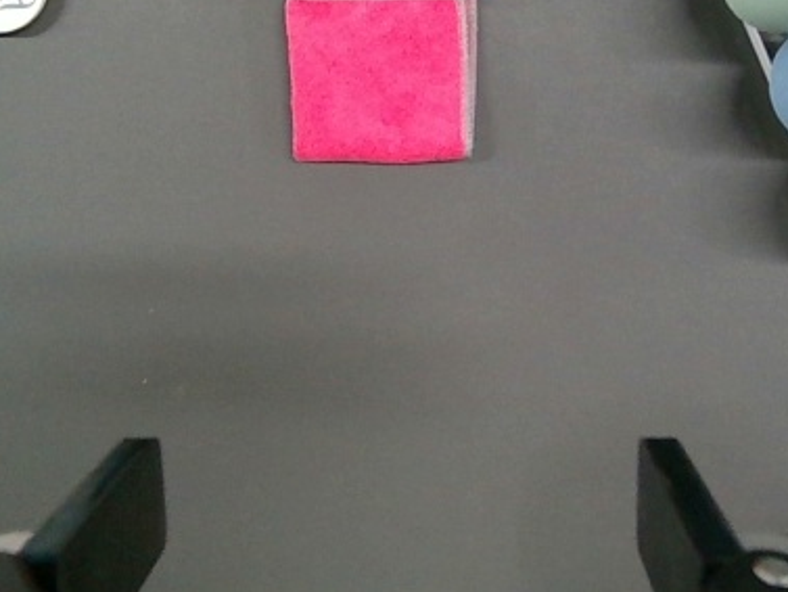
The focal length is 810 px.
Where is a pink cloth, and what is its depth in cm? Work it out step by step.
Pixel: (379, 47)
Opposite edges: (291, 70), (473, 70)
Size in pixels = 473 − 291 = 182 px
Real size ≈ 12.0 cm
Distance from the camera = focal length × real size / size in pixels = 810 × 12.0 / 182 = 53.4 cm
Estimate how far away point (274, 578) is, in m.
0.600
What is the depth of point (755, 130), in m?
0.552
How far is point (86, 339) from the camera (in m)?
0.577
